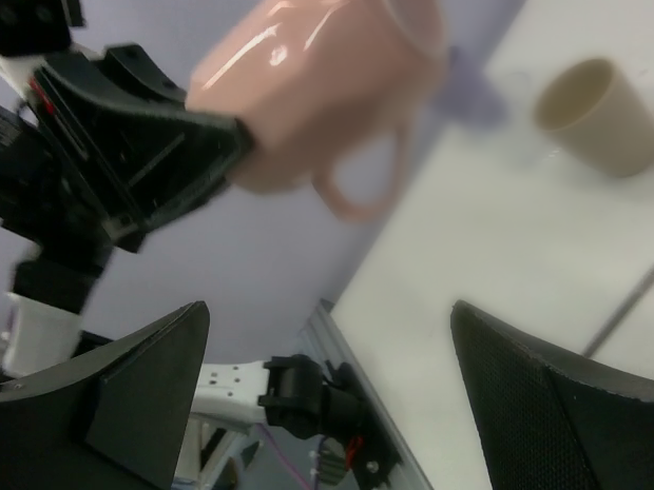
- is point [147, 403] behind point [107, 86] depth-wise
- Nope.
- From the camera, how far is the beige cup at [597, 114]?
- Roughly 34.3 centimeters.
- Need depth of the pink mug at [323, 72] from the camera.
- Roughly 15.5 centimeters.
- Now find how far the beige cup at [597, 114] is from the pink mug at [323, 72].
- Roughly 29.8 centimeters.
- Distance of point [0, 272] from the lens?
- Roughly 65.5 centimeters.
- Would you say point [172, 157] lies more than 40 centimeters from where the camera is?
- Nope.
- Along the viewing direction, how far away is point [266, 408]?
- Roughly 48.2 centimeters.
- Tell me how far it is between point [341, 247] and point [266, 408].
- Roughly 38.8 centimeters.
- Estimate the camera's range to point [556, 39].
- Roughly 59.1 centimeters.
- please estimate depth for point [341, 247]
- Roughly 80.8 centimeters.
